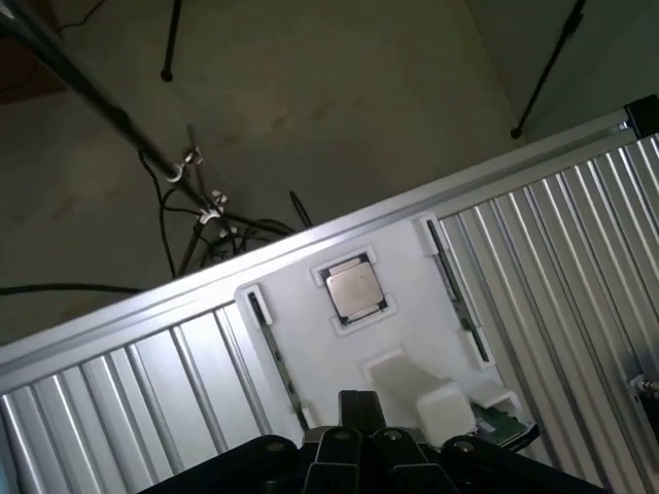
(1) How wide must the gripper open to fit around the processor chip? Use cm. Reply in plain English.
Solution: I'd estimate 4.3 centimeters.
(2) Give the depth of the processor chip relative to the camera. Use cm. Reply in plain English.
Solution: About 35.0 centimeters.
